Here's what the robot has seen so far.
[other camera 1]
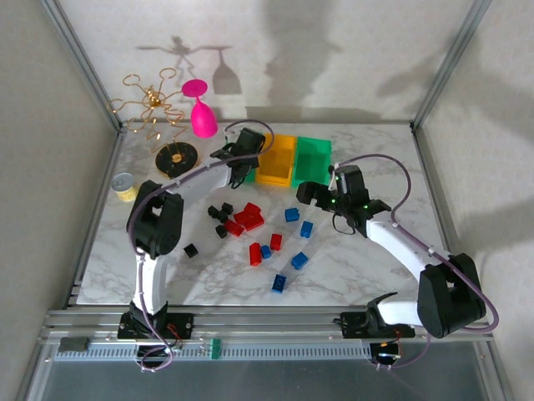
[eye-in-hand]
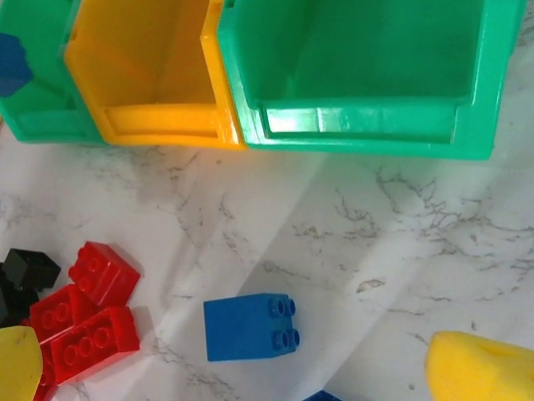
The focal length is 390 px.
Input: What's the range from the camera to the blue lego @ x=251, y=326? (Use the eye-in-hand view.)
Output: 20 centimetres.
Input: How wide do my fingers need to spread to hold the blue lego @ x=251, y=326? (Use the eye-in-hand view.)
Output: 3 centimetres.
